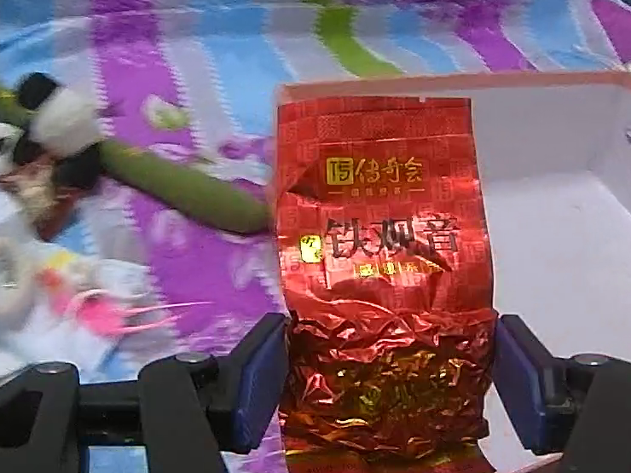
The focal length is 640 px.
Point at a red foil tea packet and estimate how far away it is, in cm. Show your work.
Pixel: (387, 278)
Edge pixels: (285, 296), (492, 291)
Size in pixels = √((492 − 285)² + (296 − 291)²) = 207 px
Actual size ≈ 5.1 cm
Depth = focal length × actual size ÷ size in pixels = 640 × 5.1 ÷ 207 = 15.8 cm
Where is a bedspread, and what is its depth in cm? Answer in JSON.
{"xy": [183, 66], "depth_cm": 62.8}
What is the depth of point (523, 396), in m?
0.111
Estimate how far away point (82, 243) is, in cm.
43.8
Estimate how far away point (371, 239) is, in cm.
15.6
